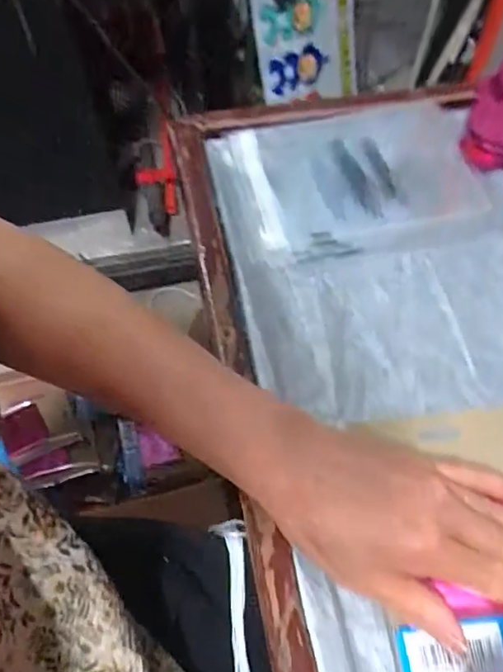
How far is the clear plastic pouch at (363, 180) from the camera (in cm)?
44.0
